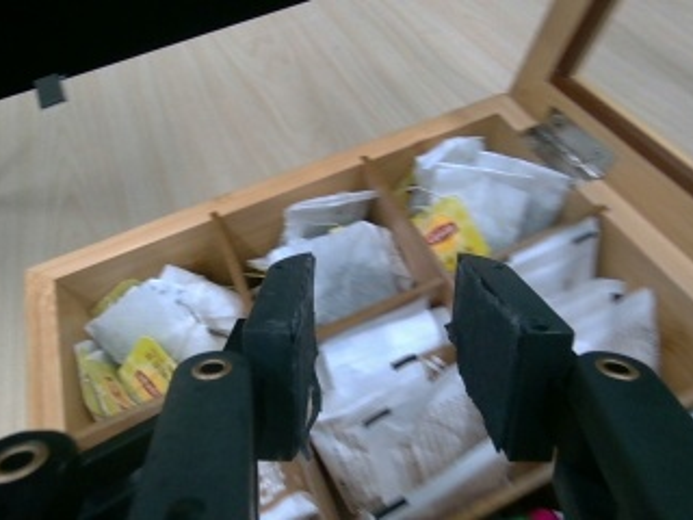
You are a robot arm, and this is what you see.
from the camera's view, the box at x=683, y=237 is, relative to the metal hinge, on the right.
Toward the metal hinge, the box at x=683, y=237 must move in the image in this vertical direction: up.
